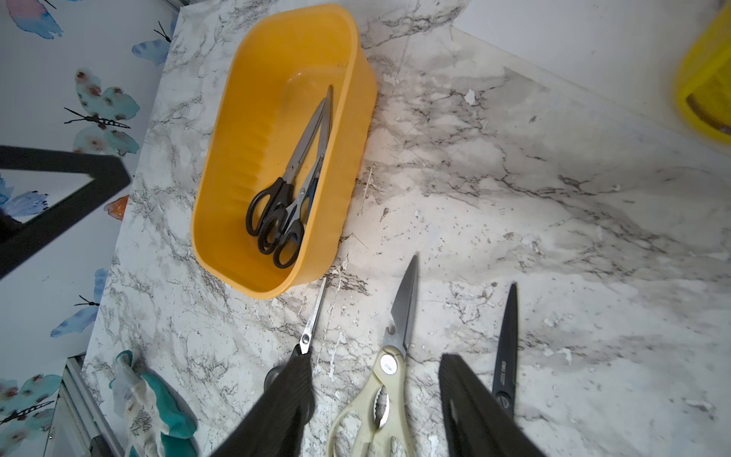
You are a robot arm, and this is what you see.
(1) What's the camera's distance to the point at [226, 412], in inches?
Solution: 12.2 in
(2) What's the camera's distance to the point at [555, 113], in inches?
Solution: 7.5 in
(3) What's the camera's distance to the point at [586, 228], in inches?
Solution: 6.9 in
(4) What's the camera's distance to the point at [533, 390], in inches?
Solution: 7.0 in
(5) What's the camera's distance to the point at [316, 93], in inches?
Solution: 11.3 in
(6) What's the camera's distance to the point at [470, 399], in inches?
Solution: 2.8 in
